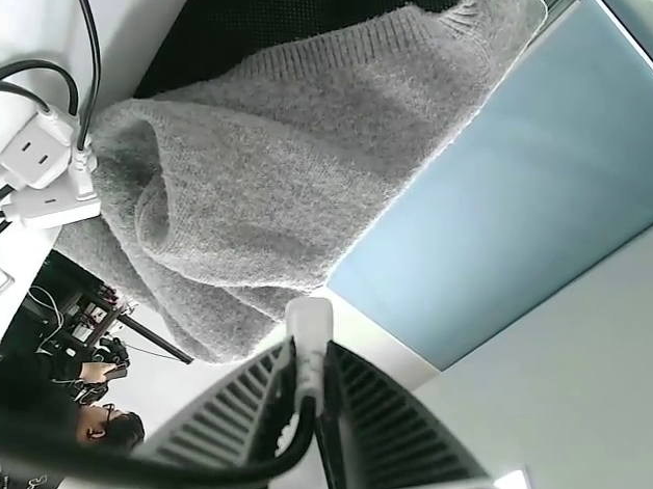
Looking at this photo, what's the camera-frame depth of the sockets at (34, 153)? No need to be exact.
20 cm
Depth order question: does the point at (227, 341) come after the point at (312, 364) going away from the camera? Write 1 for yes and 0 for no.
1
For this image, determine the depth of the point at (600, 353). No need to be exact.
85 cm
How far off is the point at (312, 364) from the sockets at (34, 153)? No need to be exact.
16 cm
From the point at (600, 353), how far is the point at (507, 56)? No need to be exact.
75 cm
